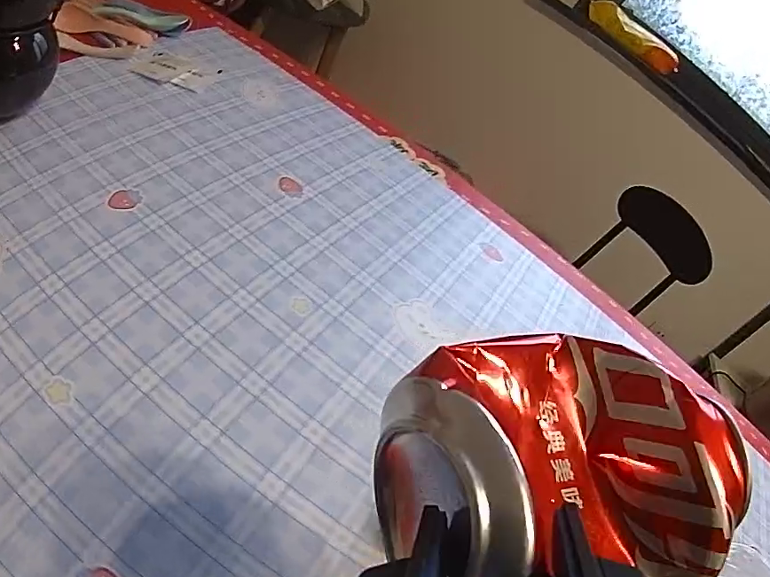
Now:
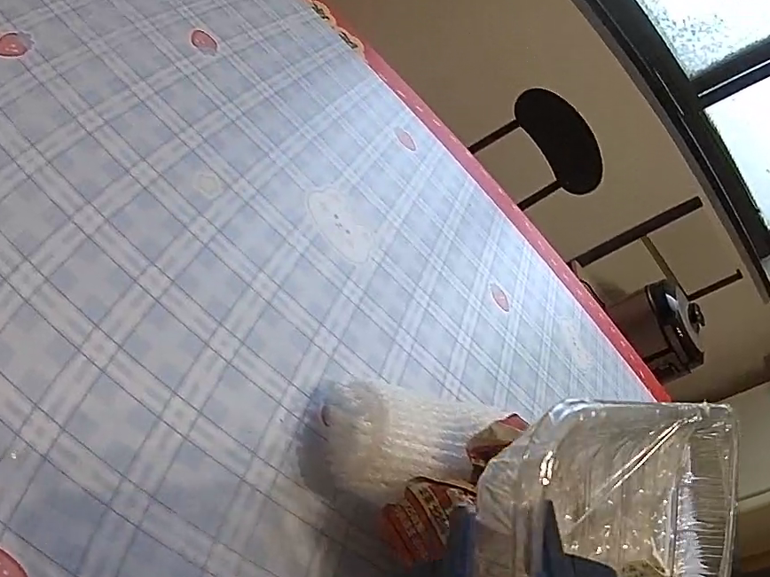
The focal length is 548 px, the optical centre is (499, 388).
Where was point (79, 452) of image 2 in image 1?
[183, 508]
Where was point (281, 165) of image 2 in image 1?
[368, 285]
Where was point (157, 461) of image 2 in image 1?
[249, 520]
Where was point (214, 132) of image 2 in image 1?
[304, 262]
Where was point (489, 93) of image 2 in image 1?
[592, 199]
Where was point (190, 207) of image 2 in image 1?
[285, 325]
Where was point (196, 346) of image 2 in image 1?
[289, 434]
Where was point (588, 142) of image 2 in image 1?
[693, 230]
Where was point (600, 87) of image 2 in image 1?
[699, 174]
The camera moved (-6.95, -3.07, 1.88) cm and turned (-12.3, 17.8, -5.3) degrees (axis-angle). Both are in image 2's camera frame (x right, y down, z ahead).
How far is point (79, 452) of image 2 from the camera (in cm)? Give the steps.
Match in image 1: (183, 508)
Lens distortion: too large to triangulate
Estimated depth ≈ 18.0 cm
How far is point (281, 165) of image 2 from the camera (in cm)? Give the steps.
Match in image 1: (368, 285)
Lens distortion: too large to triangulate
Estimated depth ≈ 34.2 cm
